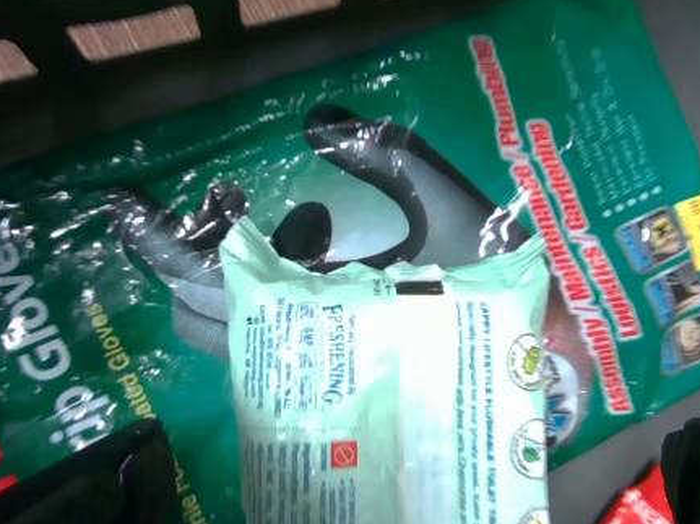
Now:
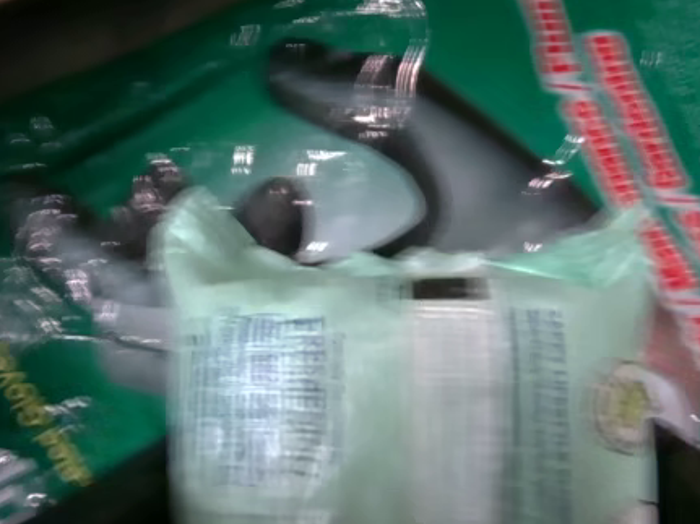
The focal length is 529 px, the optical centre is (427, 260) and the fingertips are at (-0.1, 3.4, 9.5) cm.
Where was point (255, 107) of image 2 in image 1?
[297, 150]
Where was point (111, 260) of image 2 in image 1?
[182, 251]
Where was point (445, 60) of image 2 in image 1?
[431, 130]
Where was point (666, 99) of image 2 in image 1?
[575, 169]
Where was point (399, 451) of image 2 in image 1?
[391, 388]
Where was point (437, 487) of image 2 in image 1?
[414, 410]
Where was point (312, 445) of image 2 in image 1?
[336, 383]
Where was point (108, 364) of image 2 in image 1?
[178, 326]
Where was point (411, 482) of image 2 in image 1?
[399, 407]
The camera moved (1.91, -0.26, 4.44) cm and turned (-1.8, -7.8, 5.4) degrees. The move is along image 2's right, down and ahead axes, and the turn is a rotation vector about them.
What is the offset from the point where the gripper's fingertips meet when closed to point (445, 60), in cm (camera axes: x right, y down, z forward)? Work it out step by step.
Same point in image 1: (431, 130)
Lens distortion: small
Without the rotation = (431, 130) rotated by (1.8, 7.8, -5.4) degrees = (490, 108)
Disparity in y = 108 - 60 = 48 px
Pixels from centre = 108 - 260 = -152 px
Depth = (focal length * move down - pixels from centre * move ahead) / disparity = (529 * (-0.26) - (-152) * 4.44) / 48 = (-137.54 - (-674.88)) / 48 = 537.34 / 48 = 11.2 cm
Right of the camera = (x - centre x) * depth / focal length = (445 - 427) * 11.2 / 529 = 0.4 cm
Down from the camera = (y - centre y) * depth / focal length = (60 - 260) * 11.2 / 529 = -4.2 cm
Offset = (right, down, depth) - fingertips = (0.4, -4.2, 11.2) - (-0.1, 3.4, 9.5) = (0.5, -7.6, 1.7) cm
Would closing now pinch that exact spot? no
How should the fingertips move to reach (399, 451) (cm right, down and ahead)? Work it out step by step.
Same point in image 1: (391, 388)
Lens distortion: small
Without the rotation = (391, 388) rotated by (1.8, 7.8, -5.4) degrees = (474, 370)
Disparity in y = 370 - 451 = -81 px
Pixels from centre = 370 - 260 = 110 px
Depth = (focal length * move down - pixels from centre * move ahead) / disparity = (529 * (-0.26) - 110 * 4.44) / (-81) = (-137.54 - 488.4) / (-81) = -625.94 / (-81) = 7.7 cm
Right of the camera = (x - centre x) * depth / focal length = (399 - 427) * 7.7 / 529 = -0.4 cm
Down from the camera = (y - centre y) * depth / focal length = (451 - 260) * 7.7 / 529 = 2.8 cm
Offset = (right, down, depth) - fingertips = (-0.4, 2.8, 7.7) - (-0.1, 3.4, 9.5) = (-0.3, -0.6, -1.8) cm
Would closing now pinch that exact spot? maybe
